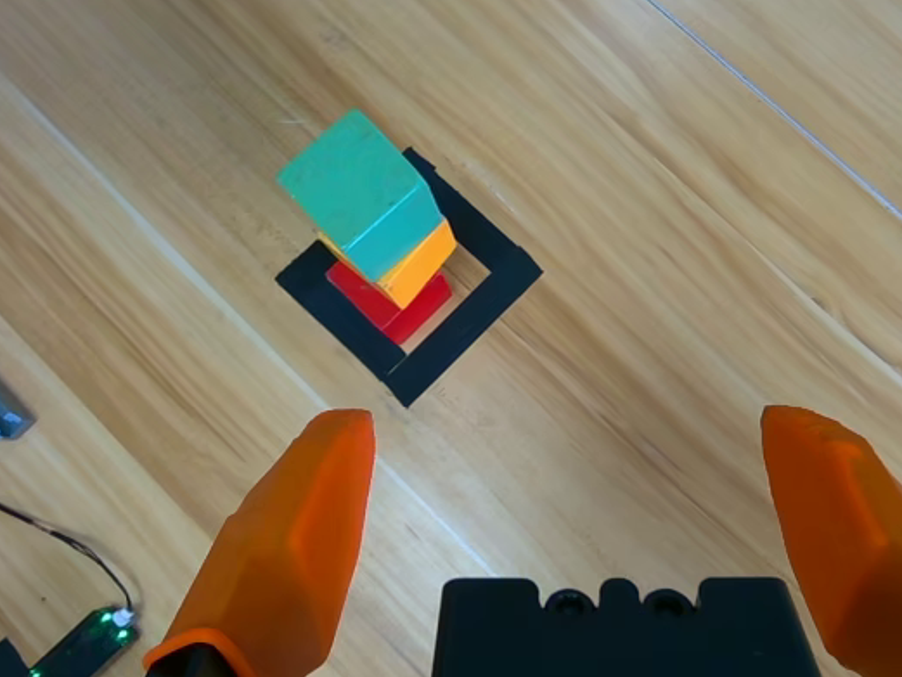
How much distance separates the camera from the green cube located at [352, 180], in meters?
0.244 meters
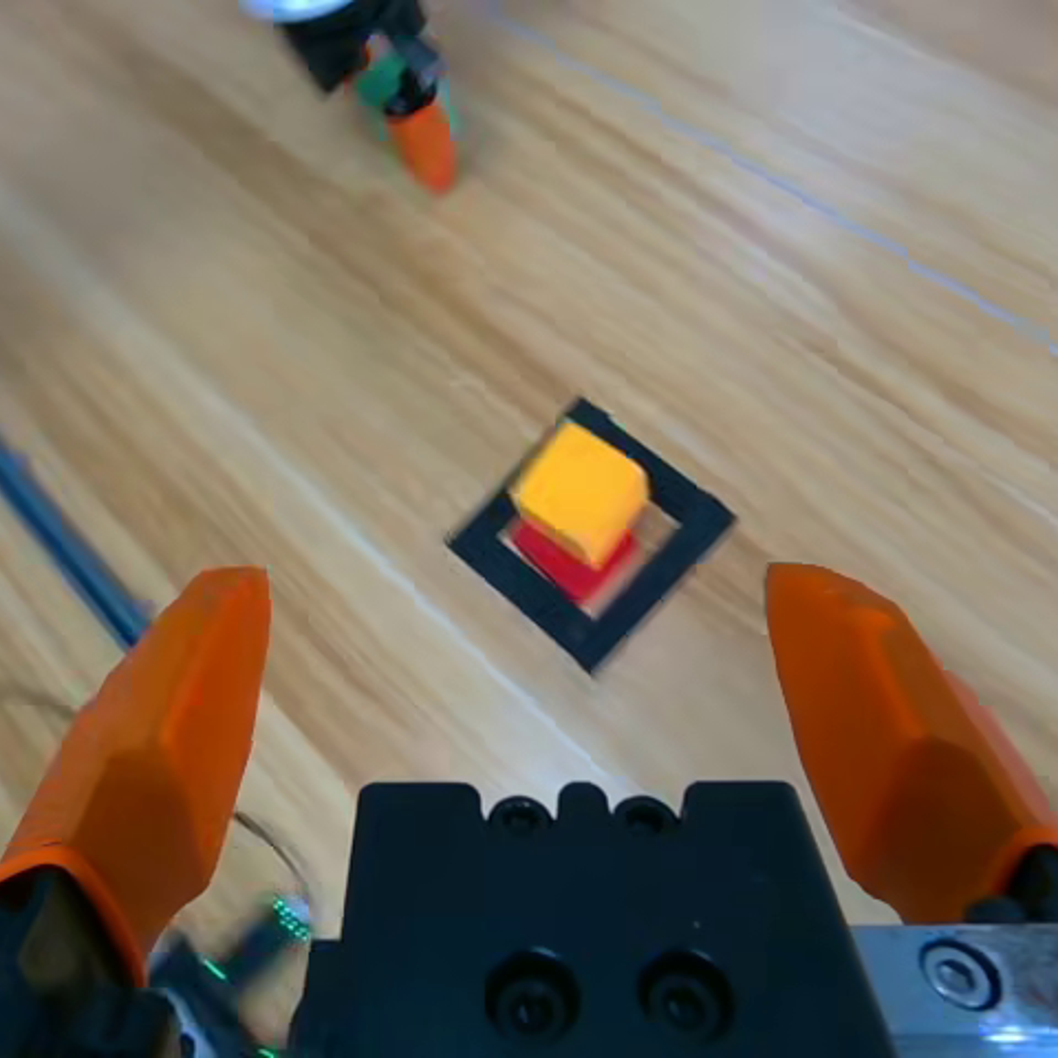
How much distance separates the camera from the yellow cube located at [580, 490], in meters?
0.348 meters
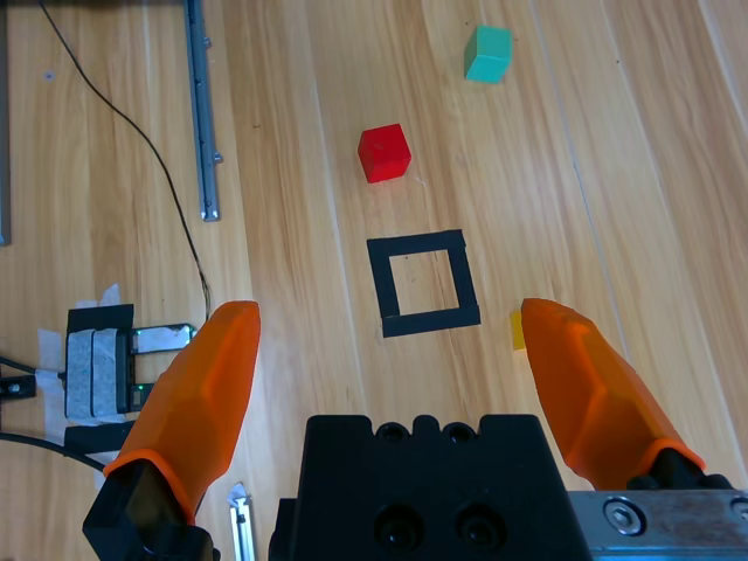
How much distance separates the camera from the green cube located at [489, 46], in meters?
0.493 meters
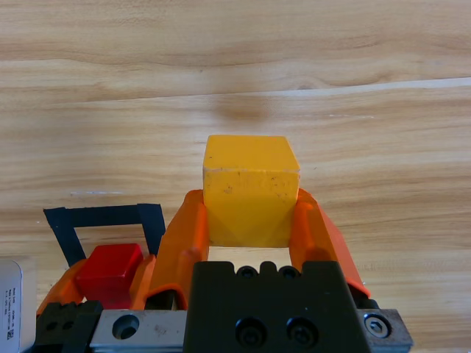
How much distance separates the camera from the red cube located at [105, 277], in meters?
0.227 meters
